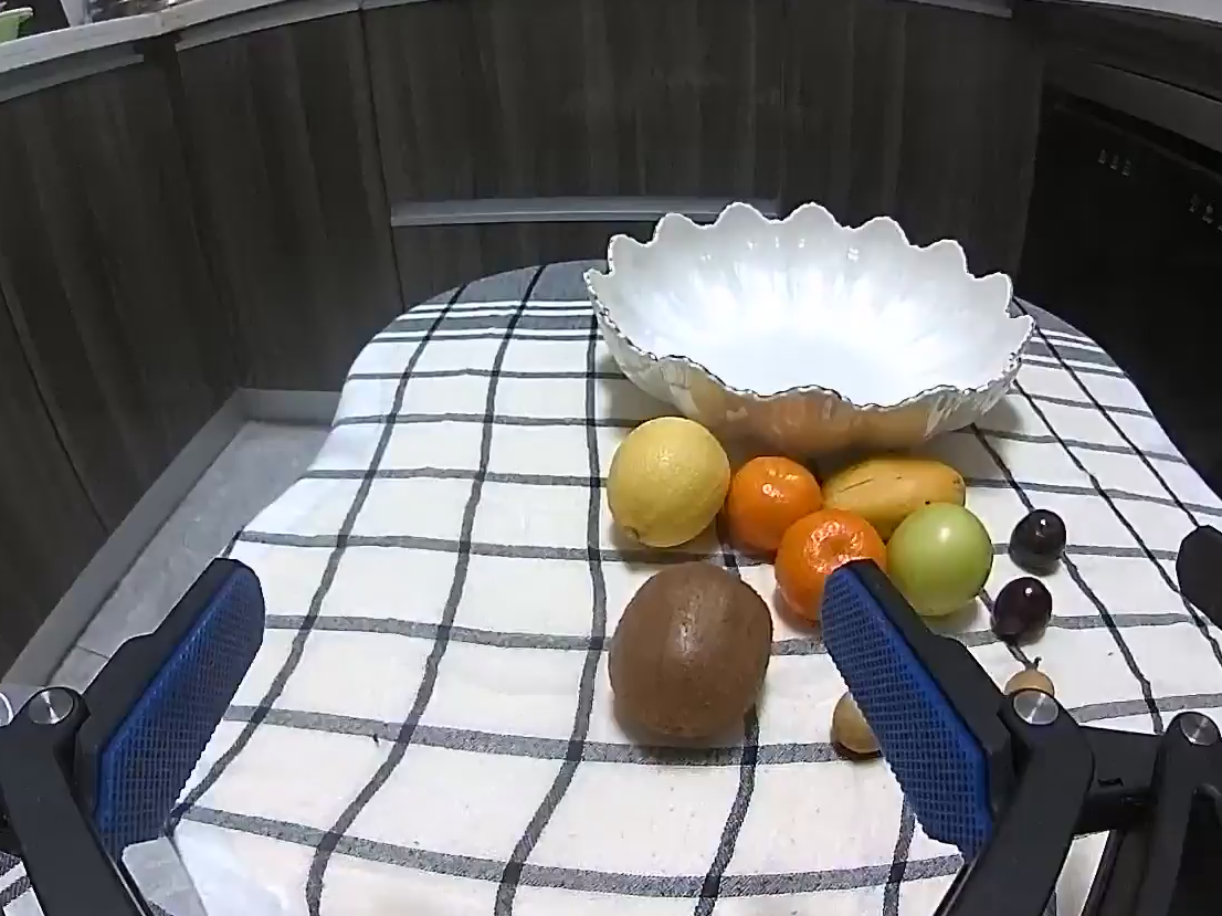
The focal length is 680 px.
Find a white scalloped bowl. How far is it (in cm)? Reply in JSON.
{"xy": [804, 335], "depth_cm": 46.5}
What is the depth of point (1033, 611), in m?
0.218
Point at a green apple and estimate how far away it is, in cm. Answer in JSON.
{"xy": [939, 555], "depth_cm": 23.2}
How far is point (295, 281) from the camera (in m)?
1.108
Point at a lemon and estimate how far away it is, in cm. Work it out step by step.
Position in the image: (670, 470)
Edges: (622, 526), (712, 435)
Span in the image = √((712 - 622)² + (526 - 435)²) = 128 px
True span ≈ 5.8 cm
Distance = focal length × true span / span in the image = 680 × 5.8 / 128 = 30.8 cm
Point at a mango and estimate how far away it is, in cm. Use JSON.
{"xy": [884, 490], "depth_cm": 28.4}
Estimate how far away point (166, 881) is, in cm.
15.9
